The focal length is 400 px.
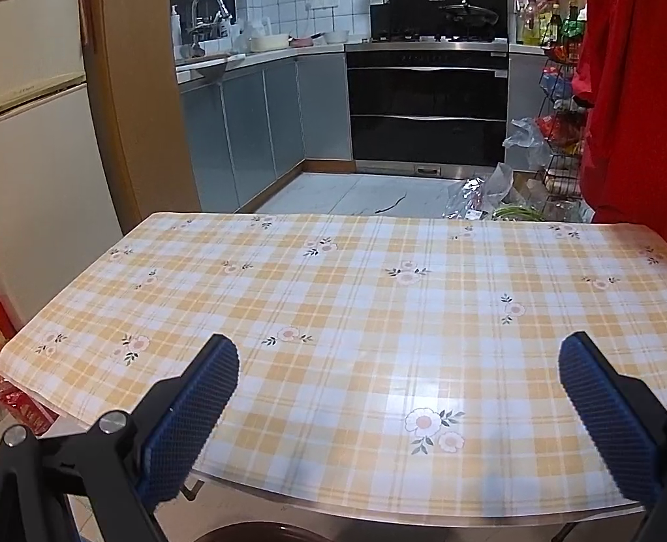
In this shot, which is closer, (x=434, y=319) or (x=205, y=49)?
(x=434, y=319)

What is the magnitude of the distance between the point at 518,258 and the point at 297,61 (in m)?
1.978

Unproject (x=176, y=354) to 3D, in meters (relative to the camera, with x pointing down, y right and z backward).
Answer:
(0.121, -0.225, -0.535)

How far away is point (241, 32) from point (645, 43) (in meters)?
2.633

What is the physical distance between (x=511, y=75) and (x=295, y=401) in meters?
1.935

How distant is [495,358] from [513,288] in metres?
0.154

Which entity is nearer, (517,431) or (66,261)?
(517,431)

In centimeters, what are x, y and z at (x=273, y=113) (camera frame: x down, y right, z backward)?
(-83.0, -34.2, -203.9)

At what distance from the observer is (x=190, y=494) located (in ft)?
2.674

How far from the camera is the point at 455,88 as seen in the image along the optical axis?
189.8cm

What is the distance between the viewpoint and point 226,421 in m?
0.434

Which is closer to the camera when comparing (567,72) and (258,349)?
(258,349)

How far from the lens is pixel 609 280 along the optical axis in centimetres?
53.9

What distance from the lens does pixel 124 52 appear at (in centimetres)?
99.4

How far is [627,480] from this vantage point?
0.206 ft

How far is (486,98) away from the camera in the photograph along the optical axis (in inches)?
73.38

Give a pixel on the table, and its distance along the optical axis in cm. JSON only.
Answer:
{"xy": [372, 305], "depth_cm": 58.2}

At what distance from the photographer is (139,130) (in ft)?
3.764
